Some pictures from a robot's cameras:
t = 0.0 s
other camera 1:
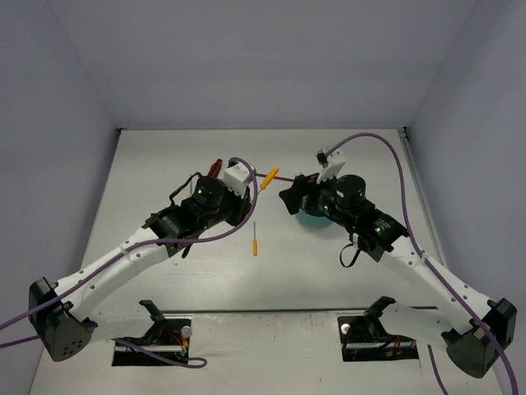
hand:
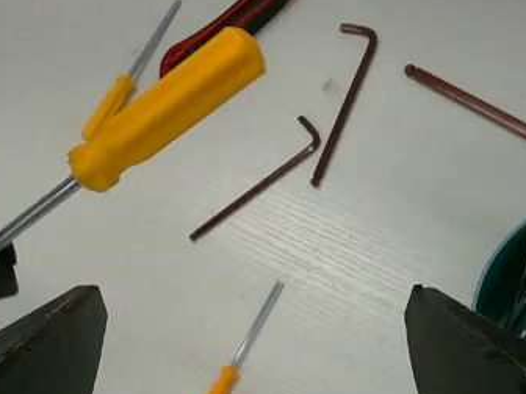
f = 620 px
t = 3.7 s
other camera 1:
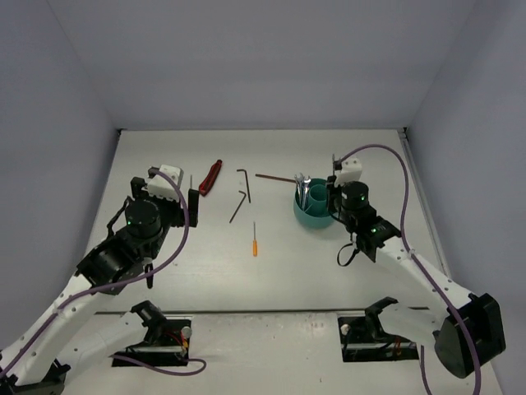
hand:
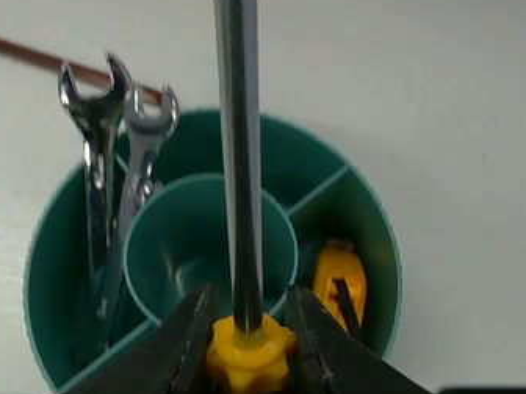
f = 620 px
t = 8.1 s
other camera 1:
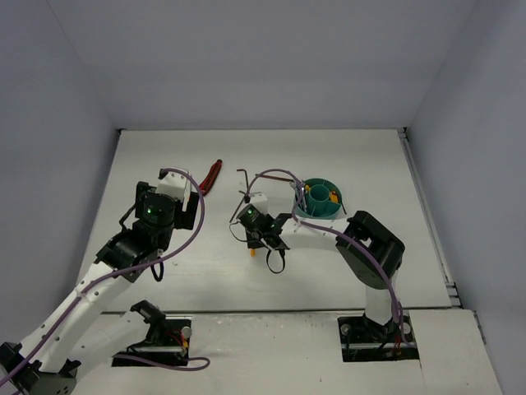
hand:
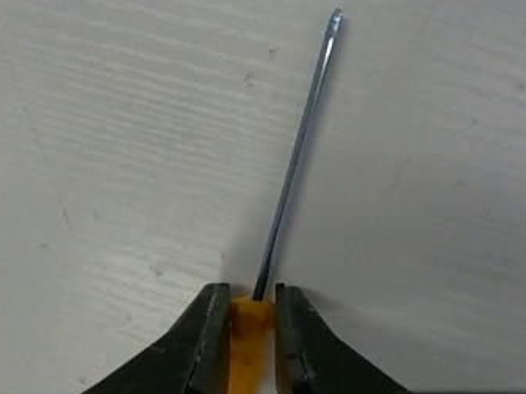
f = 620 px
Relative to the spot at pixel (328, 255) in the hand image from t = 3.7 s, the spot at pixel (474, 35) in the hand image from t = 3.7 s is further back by 14.0 cm.
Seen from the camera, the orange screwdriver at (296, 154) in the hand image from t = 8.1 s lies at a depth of 14.2 cm.
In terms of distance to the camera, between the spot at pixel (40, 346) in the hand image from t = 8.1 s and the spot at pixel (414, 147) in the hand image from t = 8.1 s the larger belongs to the spot at pixel (40, 346) in the hand image from t = 8.1 s.
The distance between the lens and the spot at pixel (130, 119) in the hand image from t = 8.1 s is 14.7 cm.
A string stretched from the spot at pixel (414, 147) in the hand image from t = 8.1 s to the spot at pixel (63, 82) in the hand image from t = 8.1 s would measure 8.4 cm.
